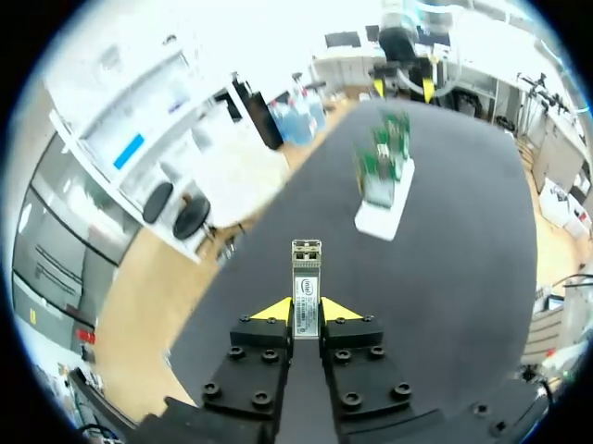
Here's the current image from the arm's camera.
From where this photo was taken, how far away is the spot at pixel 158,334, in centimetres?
The spot at pixel 158,334 is at a depth of 117 cm.
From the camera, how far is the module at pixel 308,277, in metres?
The distance between the lens and the module at pixel 308,277 is 0.11 m.
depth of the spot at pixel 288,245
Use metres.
The depth of the spot at pixel 288,245 is 0.41 m.
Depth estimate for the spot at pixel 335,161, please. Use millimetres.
Looking through the camera, the spot at pixel 335,161 is about 512 mm away.
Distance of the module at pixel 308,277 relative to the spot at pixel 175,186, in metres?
The actual distance between the spot at pixel 175,186 and the module at pixel 308,277 is close to 1.41 m.
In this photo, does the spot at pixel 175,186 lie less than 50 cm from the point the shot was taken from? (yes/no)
No
